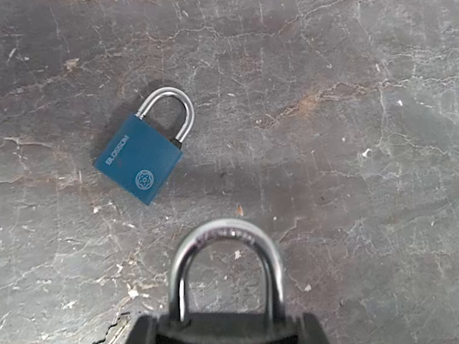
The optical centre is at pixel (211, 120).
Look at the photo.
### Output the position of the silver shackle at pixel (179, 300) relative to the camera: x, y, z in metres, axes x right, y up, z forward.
(-0.009, -0.040, 0.091)

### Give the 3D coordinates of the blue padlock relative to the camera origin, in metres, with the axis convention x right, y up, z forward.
(-0.045, -0.024, 0.221)

